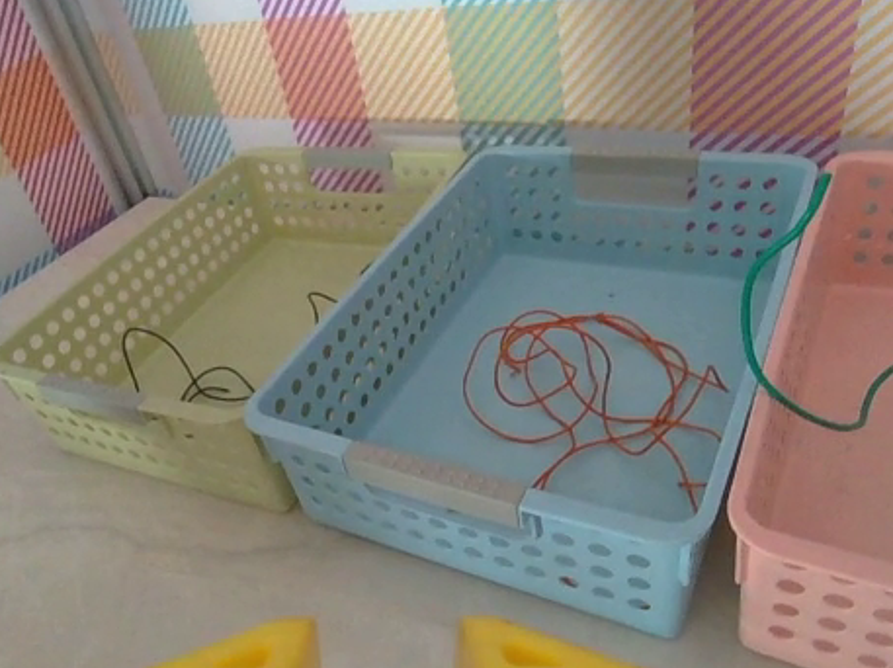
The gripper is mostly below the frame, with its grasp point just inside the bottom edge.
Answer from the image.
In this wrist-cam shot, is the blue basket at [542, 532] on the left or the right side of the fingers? Right
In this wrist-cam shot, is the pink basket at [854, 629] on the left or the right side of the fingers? Right
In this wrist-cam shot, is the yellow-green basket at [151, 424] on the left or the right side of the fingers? Left
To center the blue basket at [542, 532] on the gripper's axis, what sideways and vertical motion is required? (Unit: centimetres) Right: 6.3 cm, down: 12.0 cm
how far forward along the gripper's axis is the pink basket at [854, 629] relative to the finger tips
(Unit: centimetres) 12.9 cm
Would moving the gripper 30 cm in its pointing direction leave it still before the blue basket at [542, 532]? Nope
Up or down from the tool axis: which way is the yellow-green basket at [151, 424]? Down
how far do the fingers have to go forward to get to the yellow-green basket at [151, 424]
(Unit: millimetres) 286 mm
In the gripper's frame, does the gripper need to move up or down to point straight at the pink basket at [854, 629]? Down
